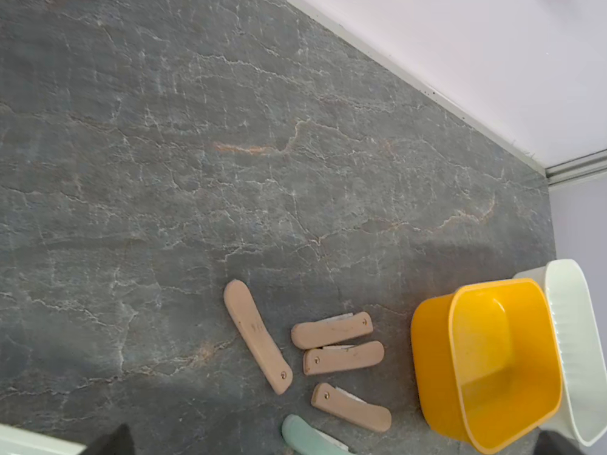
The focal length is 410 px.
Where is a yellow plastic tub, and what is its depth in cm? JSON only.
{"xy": [482, 330], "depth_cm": 56.9}
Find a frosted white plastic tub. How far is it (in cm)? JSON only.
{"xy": [571, 308], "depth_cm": 65.9}
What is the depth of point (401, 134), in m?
0.553
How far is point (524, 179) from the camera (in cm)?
76.9
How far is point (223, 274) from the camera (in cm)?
34.8
